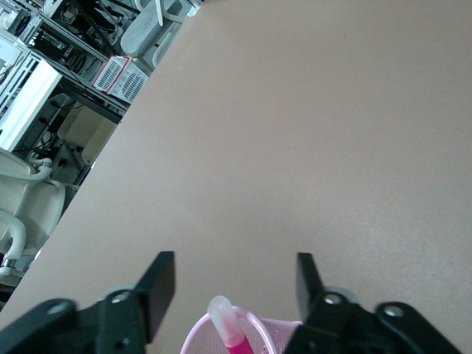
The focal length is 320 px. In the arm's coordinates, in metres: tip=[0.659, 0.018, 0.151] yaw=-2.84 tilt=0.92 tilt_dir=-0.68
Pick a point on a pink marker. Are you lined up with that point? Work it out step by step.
Pink marker: pixel (228, 327)
Where the gripper would land if it went straight down: (353, 319)
Offset right in the image ≈ -0.028 m
Offset up in the image ≈ -0.016 m
Image right, in the arm's axes = (cos(yaw), sin(yaw)) = (cos(-2.84), sin(-2.84)) = (-0.955, -0.297)
Image up, in the arm's axes = (-sin(yaw), cos(yaw)) = (0.297, -0.955)
Move = offset right × image right + offset up × image up = -0.028 × (-0.955, -0.297) + (-0.016) × (0.297, -0.955) = (0.022, 0.024) m
Goal = tip + move = (0.659, 0.018) + (0.022, 0.024) = (0.681, 0.042) m
Distance to move = √(0.022² + 0.024²) = 0.033 m
Lined up (within 0.02 m)? 0.033 ≥ 0.02, so no
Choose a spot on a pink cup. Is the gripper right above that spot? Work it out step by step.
Pink cup: pixel (278, 331)
Where the gripper would land if it went straight down: (353, 319)
Offset right in the image ≈ -0.024 m
Offset up in the image ≈ -0.014 m
Image right, in the arm's axes = (cos(yaw), sin(yaw)) = (cos(-2.84), sin(-2.84)) = (-0.955, -0.297)
Image up, in the arm's axes = (-sin(yaw), cos(yaw)) = (0.297, -0.955)
Move = offset right × image right + offset up × image up = -0.024 × (-0.955, -0.297) + (-0.014) × (0.297, -0.955) = (0.019, 0.020) m
Goal = tip + move = (0.659, 0.018) + (0.019, 0.020) = (0.678, 0.038) m
Distance to move = √(0.019² + 0.020²) = 0.028 m
Lined up (within 0.02 m)? 0.028 ≥ 0.02, so no
